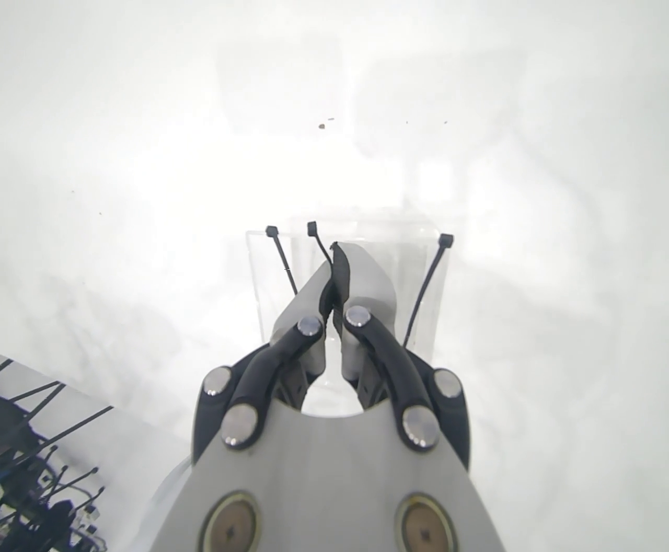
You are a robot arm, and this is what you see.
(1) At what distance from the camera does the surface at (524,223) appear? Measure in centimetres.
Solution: Looks like 11.6 cm.
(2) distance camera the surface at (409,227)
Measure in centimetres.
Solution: Its depth is about 13.1 cm.
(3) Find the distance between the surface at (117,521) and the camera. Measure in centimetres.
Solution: About 315.4 cm from the camera.
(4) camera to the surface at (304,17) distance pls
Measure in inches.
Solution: Around 4.2 in.
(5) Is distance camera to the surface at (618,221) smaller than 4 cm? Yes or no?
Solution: No
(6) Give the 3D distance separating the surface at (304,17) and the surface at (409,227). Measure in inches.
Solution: Around 4.3 in, point to point.
